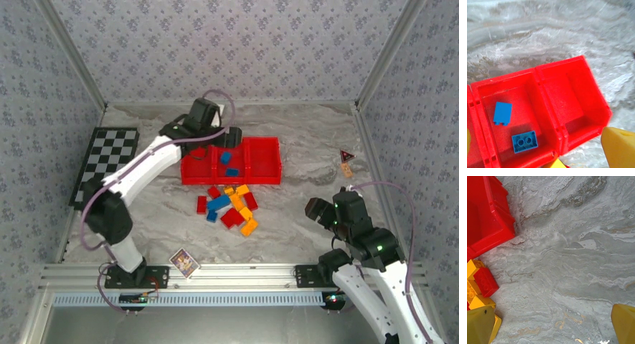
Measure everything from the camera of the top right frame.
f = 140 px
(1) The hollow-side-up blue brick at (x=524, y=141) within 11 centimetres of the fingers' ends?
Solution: nope
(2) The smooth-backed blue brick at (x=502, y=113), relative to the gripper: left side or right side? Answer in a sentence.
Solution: From the hand's current position, the smooth-backed blue brick at (x=502, y=113) is to the left.
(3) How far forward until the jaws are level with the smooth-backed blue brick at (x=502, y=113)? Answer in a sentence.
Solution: For the fingertips to be even with the smooth-backed blue brick at (x=502, y=113), the arm must advance 5.8 inches.
